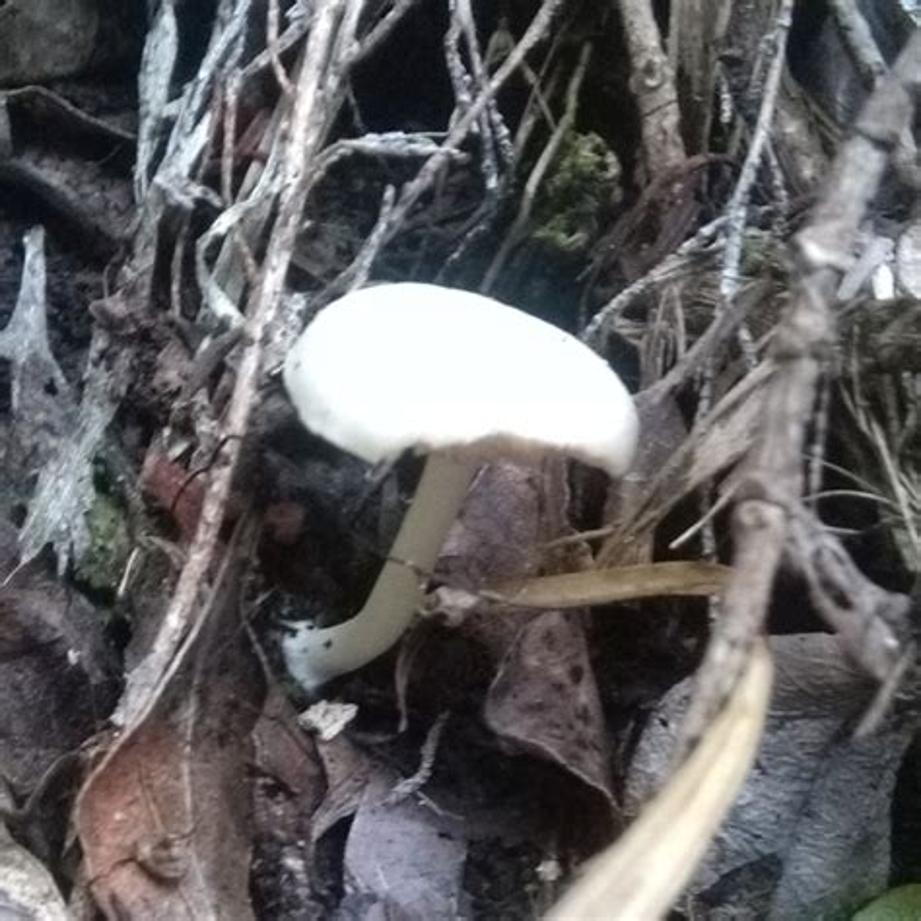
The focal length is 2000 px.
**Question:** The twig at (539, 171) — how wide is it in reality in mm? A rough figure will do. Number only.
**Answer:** 2

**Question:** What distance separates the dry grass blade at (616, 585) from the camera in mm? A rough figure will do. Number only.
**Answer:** 236

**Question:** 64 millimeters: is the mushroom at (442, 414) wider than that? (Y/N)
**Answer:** N

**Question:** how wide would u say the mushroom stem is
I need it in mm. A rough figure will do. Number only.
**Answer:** 6

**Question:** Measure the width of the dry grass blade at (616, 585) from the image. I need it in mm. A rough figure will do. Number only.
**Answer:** 4

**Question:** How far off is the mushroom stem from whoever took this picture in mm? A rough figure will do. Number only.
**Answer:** 241

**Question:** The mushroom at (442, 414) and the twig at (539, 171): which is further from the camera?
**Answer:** twig

